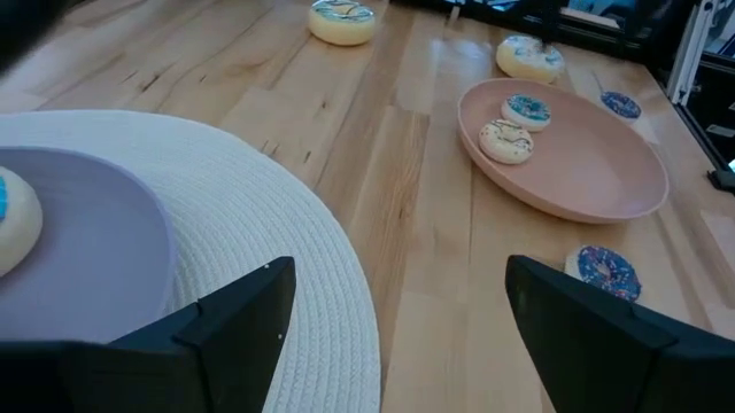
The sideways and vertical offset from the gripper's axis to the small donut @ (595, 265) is 143 millimetres right and 67 millimetres down.
